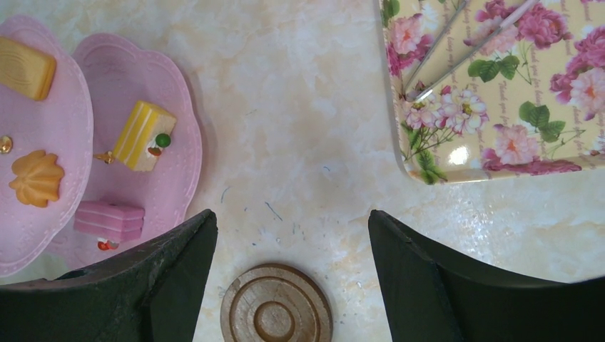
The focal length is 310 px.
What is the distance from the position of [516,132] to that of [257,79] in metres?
0.231

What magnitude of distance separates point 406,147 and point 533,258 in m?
0.131

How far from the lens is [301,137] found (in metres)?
0.292

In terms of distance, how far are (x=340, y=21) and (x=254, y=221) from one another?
0.207m

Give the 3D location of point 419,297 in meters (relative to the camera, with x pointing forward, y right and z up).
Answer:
(0.090, 0.034, -0.037)

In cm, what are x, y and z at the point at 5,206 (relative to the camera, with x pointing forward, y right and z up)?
(24.1, -23.5, -2.6)

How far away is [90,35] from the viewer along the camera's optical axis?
32.9 centimetres

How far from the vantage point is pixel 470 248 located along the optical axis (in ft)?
0.828

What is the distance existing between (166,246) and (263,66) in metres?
0.243

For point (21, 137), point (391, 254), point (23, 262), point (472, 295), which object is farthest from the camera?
point (21, 137)

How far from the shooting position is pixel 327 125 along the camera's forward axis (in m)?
0.286

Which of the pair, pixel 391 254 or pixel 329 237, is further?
pixel 329 237

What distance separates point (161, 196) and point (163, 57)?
0.144 m

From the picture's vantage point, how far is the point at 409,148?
0.853ft

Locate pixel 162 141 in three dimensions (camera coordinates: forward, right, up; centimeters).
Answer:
(30.5, -13.9, 3.1)

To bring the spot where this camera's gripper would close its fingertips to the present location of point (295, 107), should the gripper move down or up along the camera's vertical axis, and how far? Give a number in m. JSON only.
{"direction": "up", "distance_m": 0.083}

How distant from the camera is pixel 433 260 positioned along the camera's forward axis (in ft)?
0.281

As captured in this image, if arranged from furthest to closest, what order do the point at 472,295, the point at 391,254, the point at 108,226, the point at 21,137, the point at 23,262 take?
the point at 108,226, the point at 21,137, the point at 23,262, the point at 391,254, the point at 472,295

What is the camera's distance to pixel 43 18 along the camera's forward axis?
380mm

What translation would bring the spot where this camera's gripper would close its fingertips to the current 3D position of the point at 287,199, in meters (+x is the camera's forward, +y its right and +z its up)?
(0.146, -0.010, -0.004)

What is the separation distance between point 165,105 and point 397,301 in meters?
0.306

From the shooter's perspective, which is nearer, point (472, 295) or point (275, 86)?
point (472, 295)

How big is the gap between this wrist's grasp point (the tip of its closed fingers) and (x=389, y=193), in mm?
145

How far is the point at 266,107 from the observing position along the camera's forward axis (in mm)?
302

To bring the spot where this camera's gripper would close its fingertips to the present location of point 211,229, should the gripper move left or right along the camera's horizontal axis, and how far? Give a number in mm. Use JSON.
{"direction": "left", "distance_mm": 38}

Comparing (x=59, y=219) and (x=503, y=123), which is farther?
(x=503, y=123)

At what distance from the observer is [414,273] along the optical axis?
9.3 centimetres
